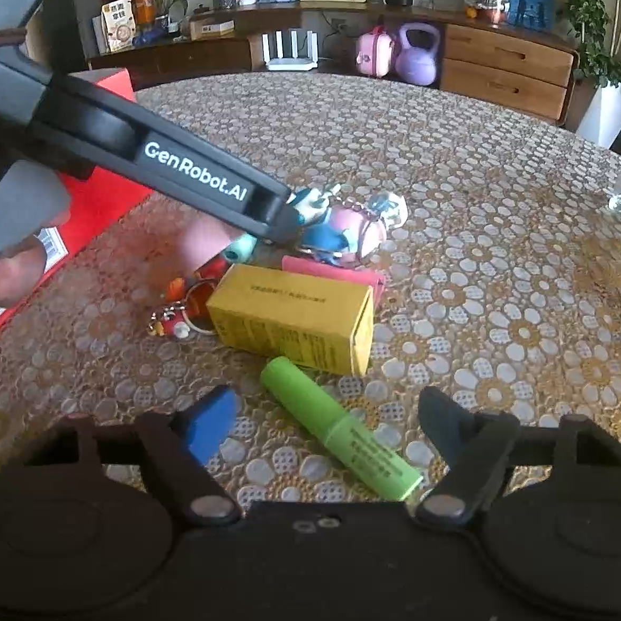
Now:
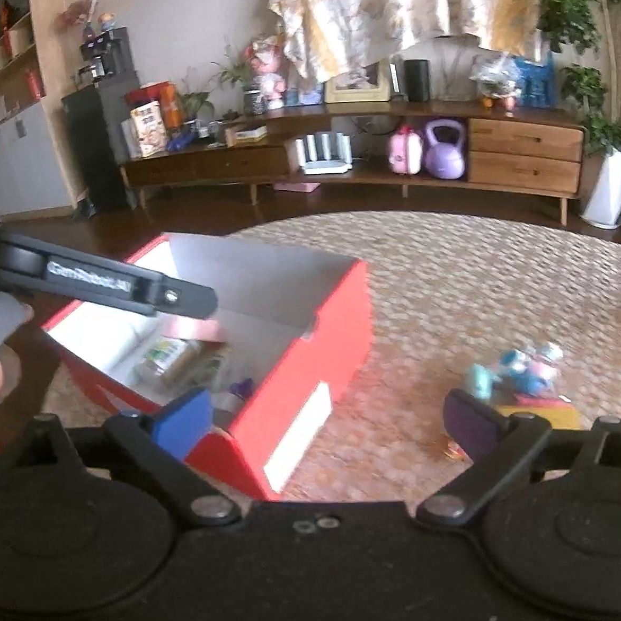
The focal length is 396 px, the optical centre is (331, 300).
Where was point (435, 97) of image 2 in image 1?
[417, 4]
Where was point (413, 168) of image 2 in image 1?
[380, 70]
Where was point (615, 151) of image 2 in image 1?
[609, 84]
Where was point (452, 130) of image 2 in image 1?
[428, 35]
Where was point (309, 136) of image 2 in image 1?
[277, 32]
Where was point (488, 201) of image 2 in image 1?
hidden
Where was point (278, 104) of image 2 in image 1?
[251, 0]
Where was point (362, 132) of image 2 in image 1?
[335, 33]
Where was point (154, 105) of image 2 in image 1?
[126, 0]
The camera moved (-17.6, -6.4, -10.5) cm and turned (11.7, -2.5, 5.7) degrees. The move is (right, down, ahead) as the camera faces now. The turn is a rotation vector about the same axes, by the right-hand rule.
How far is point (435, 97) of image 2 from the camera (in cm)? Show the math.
In image 1: (417, 4)
Lens distortion: too large to triangulate
Depth ≈ 169.9 cm
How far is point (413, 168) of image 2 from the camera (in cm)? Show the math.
In image 1: (380, 70)
Lens distortion: too large to triangulate
Depth ≈ 165.2 cm
